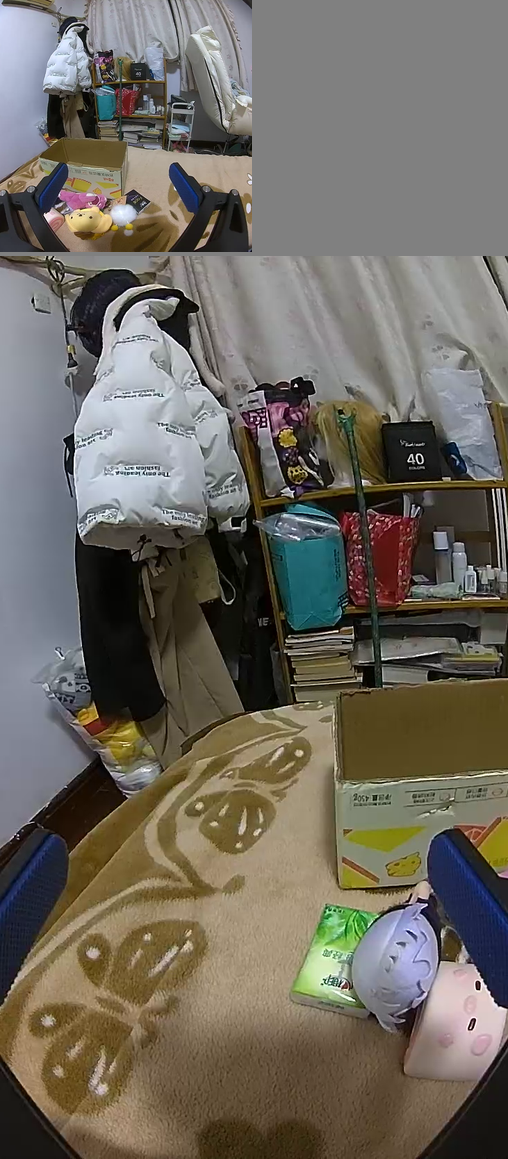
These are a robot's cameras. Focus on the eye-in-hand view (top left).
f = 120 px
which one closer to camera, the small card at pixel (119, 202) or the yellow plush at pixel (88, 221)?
yellow plush
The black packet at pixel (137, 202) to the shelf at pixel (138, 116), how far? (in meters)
0.917
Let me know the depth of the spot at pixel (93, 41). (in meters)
1.105
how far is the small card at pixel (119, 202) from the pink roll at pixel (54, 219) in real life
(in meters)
0.165
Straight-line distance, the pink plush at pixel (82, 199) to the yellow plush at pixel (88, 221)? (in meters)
0.058
